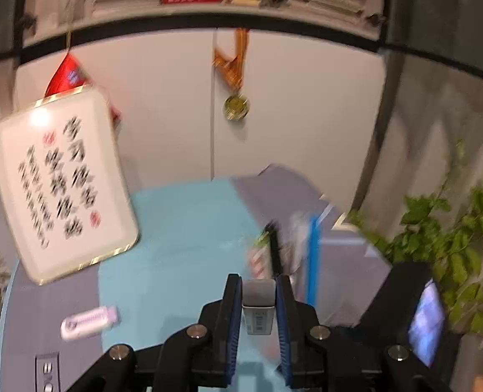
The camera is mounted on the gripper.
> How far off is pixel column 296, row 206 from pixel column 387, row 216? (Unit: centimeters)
approx. 61.8 centimeters
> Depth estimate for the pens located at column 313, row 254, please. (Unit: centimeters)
approx. 20.2 centimeters
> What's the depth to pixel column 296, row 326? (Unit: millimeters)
approx. 78 millimeters
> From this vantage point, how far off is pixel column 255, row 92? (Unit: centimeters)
approx. 61.0 centimeters
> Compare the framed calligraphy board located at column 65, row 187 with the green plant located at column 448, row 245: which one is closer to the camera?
the framed calligraphy board
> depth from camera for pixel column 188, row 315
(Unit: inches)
approx. 10.3 inches
